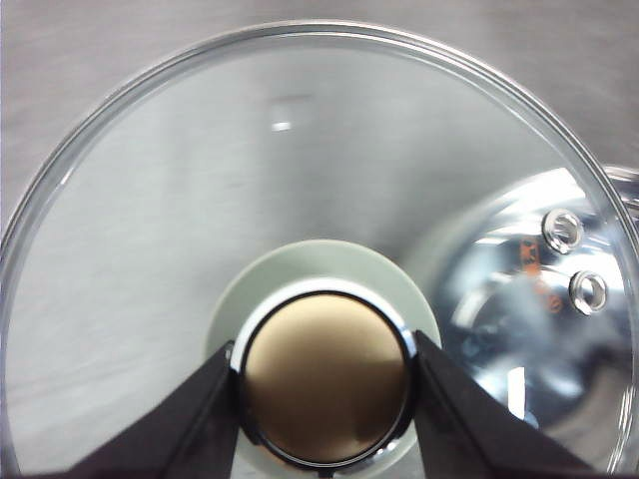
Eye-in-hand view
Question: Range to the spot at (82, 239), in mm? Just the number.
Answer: 411

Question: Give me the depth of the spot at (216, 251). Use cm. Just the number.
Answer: 41.9

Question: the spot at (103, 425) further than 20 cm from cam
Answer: yes

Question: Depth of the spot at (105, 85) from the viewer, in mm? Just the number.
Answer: 438

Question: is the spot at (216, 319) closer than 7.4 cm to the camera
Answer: no

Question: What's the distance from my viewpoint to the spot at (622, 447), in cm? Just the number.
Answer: 16.4

